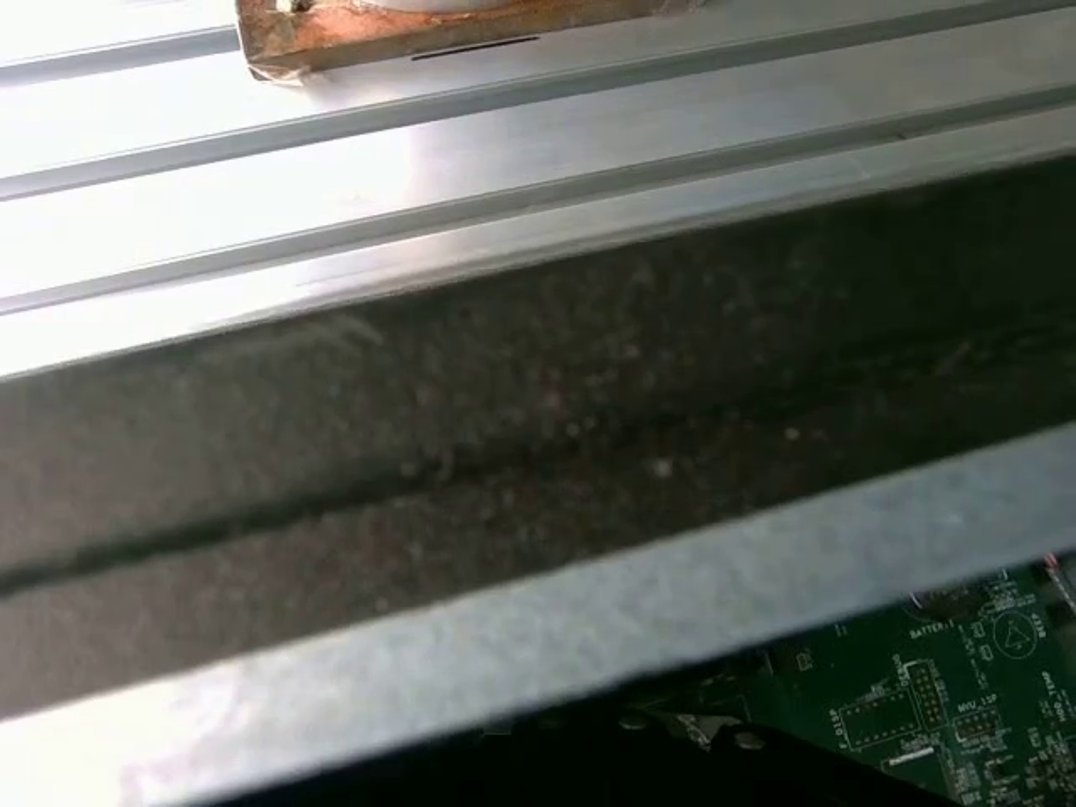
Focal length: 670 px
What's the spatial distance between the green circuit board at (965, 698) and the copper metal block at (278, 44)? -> 27.9 cm
